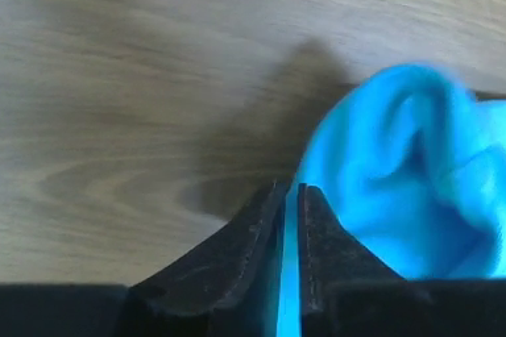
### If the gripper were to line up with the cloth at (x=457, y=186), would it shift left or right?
right

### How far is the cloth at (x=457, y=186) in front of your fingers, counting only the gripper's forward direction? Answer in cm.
1.6

